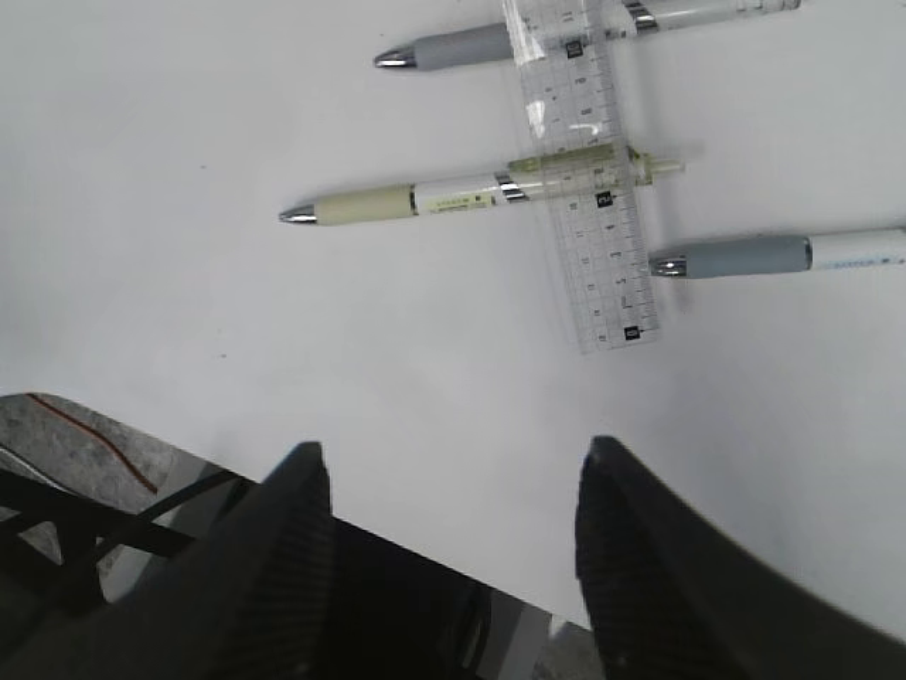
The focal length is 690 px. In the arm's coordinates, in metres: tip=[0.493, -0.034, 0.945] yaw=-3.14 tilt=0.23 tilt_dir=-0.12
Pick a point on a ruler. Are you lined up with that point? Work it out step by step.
Ruler: at (558, 38)
Going straight down, the gripper lands at: (532, 225)
Offset right in the picture ~ 0.005 m
Offset up in the picture ~ 0.065 m
Picture right, in the arm's axes = (cos(yaw), sin(yaw)) = (cos(-3.14), sin(-3.14)) = (-1.000, -0.002)
Picture up, in the arm's axes = (-sin(yaw), cos(yaw)) = (0.002, -1.000)
Move = offset right * picture right + offset up * picture up = 0.005 * (-1.000, -0.002) + 0.065 * (0.002, -1.000) = (-0.005, -0.065) m
Target = tip + move = (0.493, -0.034) + (-0.005, -0.065) = (0.488, -0.099) m
Length of the move = sqrt((-0.005)**2 + (-0.065)**2) = 0.065 m
Lined up (within 0.02 m)? 0.065 >= 0.02, so no
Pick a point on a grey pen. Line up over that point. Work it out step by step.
Grey pen: at (882, 247)
Going straight down, the gripper lands at: (532, 225)
Offset right in the picture ~ 0.116 m
Offset up in the picture ~ 0.002 m
Picture right, in the arm's axes = (cos(yaw), sin(yaw)) = (cos(-3.14), sin(-3.14)) = (-1.000, -0.002)
Picture up, in the arm's axes = (-sin(yaw), cos(yaw)) = (0.002, -1.000)
Move = offset right * picture right + offset up * picture up = 0.116 * (-1.000, -0.002) + 0.002 * (0.002, -1.000) = (-0.116, -0.002) m
Target = tip + move = (0.493, -0.034) + (-0.116, -0.002) = (0.377, -0.036) m
Length of the move = sqrt((-0.116)**2 + (-0.002)**2) = 0.116 m
Already lined up (within 0.02 m)? 0.116 >= 0.02, so no
